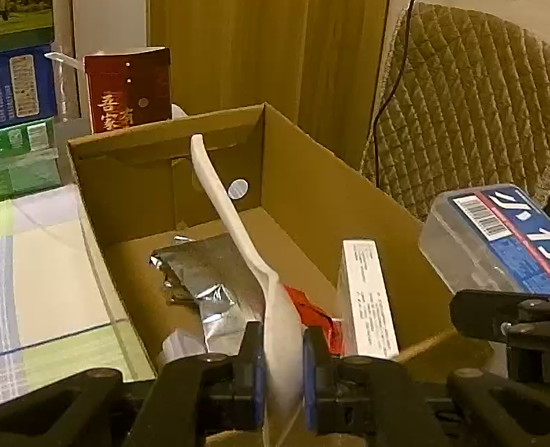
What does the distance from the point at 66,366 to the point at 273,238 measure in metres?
0.237

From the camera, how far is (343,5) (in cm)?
85.5

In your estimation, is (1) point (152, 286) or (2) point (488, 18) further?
(2) point (488, 18)

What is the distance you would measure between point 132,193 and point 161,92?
0.456ft

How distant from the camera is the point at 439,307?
1.114ft

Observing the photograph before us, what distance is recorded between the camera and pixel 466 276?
0.623 feet

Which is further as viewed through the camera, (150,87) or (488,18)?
(488,18)

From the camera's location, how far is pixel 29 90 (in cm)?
48.8

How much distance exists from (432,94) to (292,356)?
75.3cm

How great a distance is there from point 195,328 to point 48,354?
0.121 m

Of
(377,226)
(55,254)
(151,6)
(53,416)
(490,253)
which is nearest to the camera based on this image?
(53,416)

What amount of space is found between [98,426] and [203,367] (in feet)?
0.090

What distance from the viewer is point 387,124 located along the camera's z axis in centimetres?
88.8

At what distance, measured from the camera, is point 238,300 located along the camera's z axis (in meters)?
0.341

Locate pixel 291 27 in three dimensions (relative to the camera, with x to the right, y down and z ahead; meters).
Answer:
(0.026, -0.331, 0.827)

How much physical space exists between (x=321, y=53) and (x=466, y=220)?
757 mm

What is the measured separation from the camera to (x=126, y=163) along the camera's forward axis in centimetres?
44.3

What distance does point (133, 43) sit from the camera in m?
0.777

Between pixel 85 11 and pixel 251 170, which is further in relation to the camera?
pixel 85 11

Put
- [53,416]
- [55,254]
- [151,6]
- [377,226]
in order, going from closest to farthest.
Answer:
1. [53,416]
2. [377,226]
3. [55,254]
4. [151,6]

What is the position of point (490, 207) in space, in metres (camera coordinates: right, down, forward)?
(0.090, -0.007, 0.204)

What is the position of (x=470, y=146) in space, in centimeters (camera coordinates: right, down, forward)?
(30.2, -11.9, 75.5)

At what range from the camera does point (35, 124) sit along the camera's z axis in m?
0.508
